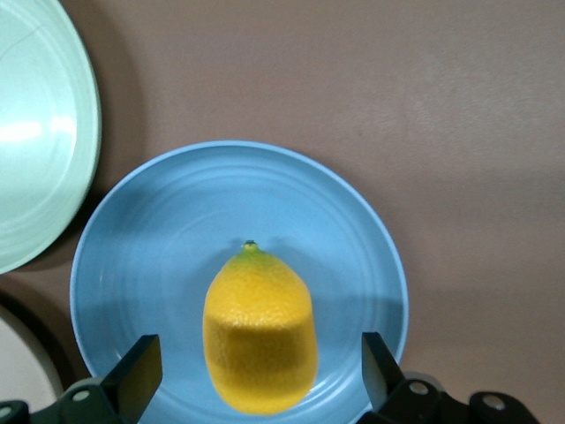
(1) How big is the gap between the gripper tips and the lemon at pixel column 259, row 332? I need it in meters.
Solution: ~0.008 metres
